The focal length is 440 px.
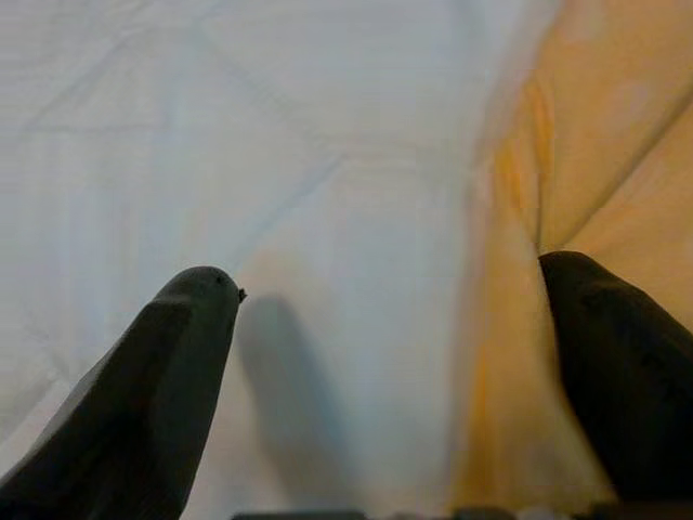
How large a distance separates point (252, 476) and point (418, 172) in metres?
0.09

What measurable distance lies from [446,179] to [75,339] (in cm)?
12.0

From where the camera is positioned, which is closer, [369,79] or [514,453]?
[514,453]

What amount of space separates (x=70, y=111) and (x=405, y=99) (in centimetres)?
14.0

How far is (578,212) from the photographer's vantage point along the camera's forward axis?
0.10 m

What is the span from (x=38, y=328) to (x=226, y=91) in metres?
0.10

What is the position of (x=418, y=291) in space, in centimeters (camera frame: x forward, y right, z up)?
(11.2, 1.8, -0.9)

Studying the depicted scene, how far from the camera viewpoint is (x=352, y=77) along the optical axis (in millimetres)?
148

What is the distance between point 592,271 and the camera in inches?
3.26

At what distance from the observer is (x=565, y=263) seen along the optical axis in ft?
0.28

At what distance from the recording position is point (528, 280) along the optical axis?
90 mm

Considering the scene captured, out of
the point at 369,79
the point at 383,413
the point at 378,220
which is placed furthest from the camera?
the point at 369,79

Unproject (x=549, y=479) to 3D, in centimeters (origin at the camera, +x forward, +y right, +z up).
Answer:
(7.7, 3.6, -3.9)

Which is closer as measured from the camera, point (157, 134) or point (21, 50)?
point (157, 134)

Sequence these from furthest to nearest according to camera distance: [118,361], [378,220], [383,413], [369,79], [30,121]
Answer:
[30,121]
[369,79]
[378,220]
[383,413]
[118,361]

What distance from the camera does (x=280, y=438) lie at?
0.11 metres

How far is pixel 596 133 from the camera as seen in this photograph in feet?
0.35

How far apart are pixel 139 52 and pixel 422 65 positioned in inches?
4.85

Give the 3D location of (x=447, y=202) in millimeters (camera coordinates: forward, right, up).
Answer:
(118, 27, 15)

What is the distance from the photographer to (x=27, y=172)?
0.17m

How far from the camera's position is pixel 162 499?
0.07 metres

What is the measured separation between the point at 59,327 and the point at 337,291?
90mm

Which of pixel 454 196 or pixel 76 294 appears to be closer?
pixel 454 196
